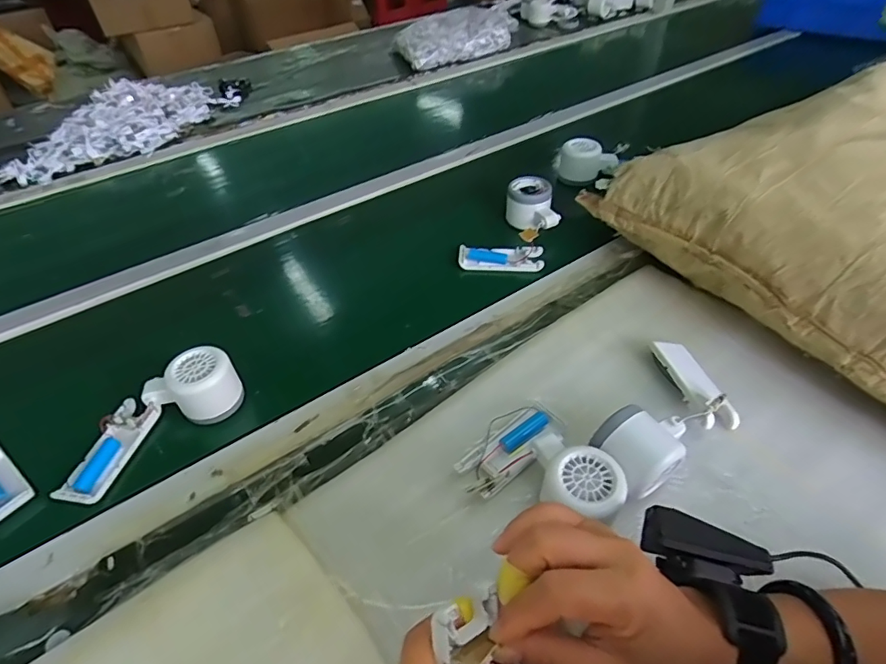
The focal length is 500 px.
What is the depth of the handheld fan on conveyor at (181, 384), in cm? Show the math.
Edges: (50, 495), (237, 373)
Real size ≈ 21.1 cm
Apparent size = √((237 − 50)² + (495 − 373)²) = 223 px
Distance from the camera = focal length × real size ÷ apparent size = 500 × 21.1 ÷ 223 = 47.3 cm
